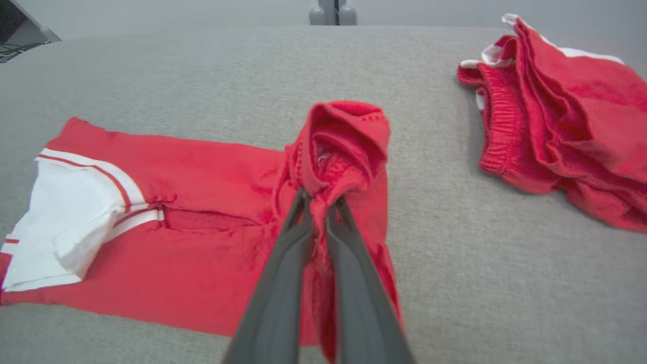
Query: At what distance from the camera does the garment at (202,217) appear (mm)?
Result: 200
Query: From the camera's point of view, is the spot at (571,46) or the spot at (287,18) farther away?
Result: spot at (287,18)
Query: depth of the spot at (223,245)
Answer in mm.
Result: 181
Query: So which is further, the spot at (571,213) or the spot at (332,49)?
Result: spot at (332,49)
